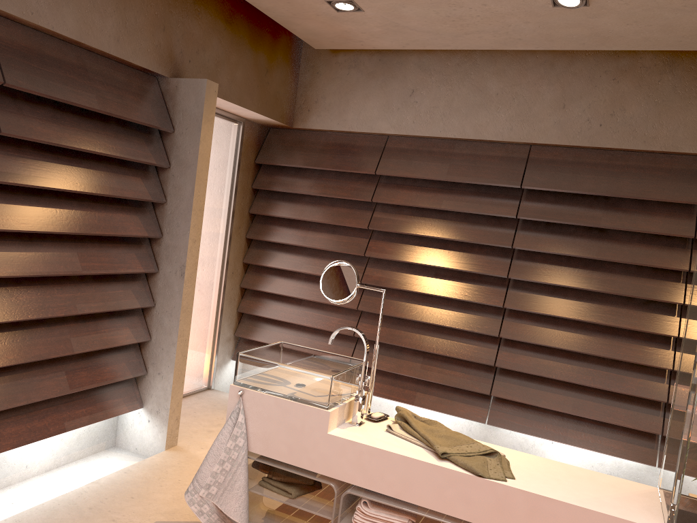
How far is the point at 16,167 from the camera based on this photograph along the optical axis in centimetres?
247

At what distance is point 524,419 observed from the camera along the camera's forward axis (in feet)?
12.4

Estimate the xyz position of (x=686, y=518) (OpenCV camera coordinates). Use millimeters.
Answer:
(940, 715, 1679)

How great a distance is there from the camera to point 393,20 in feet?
11.0

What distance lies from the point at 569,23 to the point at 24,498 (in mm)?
3467

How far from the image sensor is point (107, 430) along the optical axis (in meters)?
3.35

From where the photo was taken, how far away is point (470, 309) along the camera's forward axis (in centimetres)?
395

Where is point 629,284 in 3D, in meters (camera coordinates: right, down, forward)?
(1.64, 0.14, 3.54)

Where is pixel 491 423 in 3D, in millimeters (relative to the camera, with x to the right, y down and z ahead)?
(906, 1028, 3837)

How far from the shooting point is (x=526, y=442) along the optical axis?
392 centimetres

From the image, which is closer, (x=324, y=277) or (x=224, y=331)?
(x=324, y=277)

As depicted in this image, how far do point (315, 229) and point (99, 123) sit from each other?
1.86m

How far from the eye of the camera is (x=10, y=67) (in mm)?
2388

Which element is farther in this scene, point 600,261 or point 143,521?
point 600,261

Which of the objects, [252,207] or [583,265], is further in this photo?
[252,207]

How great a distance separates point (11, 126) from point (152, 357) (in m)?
1.42

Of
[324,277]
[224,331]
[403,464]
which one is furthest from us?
[224,331]

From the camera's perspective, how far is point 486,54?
3.91 metres

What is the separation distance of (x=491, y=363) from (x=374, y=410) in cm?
98

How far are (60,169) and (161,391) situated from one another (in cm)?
130

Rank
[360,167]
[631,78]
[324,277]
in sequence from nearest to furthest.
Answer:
[324,277], [631,78], [360,167]

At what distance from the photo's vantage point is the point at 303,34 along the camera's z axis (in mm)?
3837

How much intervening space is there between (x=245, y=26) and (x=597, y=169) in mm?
2346
